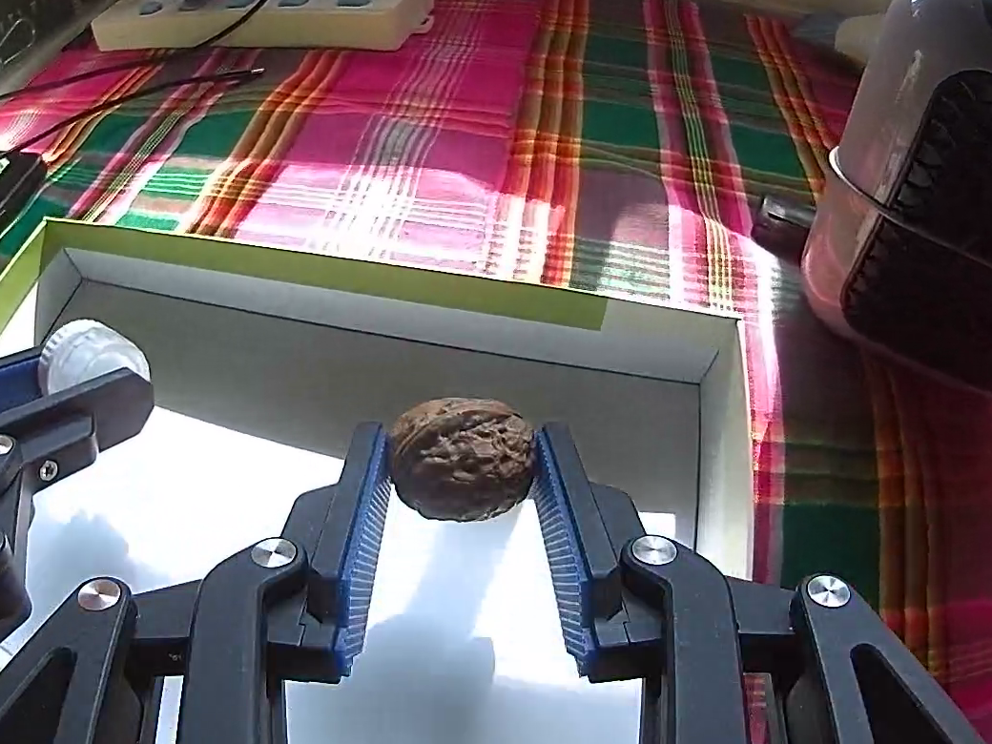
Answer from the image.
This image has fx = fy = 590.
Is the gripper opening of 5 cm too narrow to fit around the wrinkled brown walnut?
No.
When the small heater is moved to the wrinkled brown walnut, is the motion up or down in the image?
down
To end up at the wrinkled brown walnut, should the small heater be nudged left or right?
left
